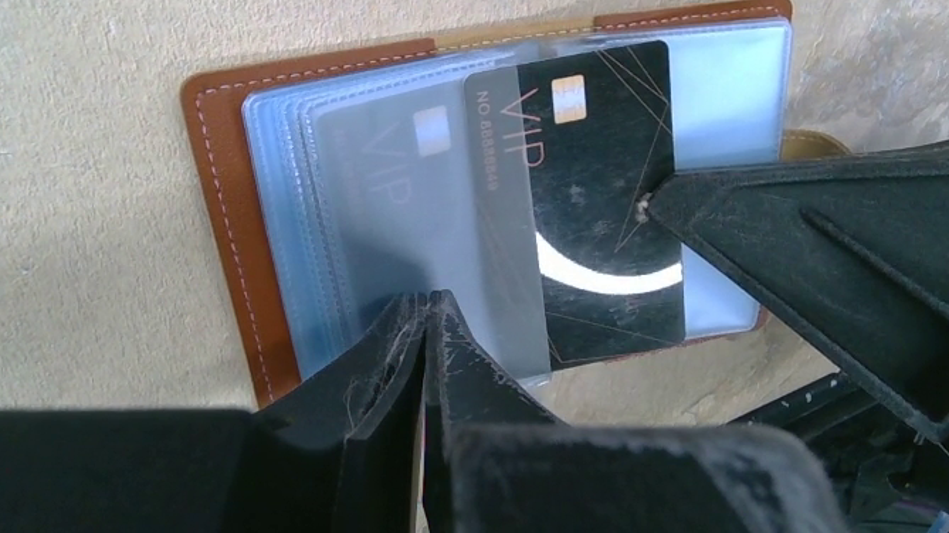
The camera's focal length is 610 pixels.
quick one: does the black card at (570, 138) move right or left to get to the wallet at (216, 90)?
left

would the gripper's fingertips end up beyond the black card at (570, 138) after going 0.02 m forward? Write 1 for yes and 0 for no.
0

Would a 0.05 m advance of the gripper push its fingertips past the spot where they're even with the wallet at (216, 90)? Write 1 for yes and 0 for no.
1

